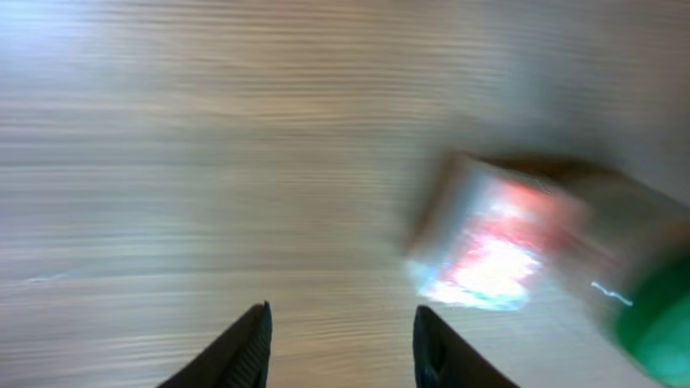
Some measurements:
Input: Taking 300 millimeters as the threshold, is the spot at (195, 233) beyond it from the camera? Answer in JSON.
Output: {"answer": false}
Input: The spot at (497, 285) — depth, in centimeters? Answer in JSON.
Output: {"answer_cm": 19.8}
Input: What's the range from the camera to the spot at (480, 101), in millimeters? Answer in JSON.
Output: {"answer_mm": 163}
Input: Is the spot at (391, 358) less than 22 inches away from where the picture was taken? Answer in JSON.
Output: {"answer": true}
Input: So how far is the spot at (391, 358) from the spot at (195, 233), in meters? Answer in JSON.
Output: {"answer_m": 0.164}
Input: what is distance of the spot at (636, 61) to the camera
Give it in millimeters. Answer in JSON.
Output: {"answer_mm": 165}
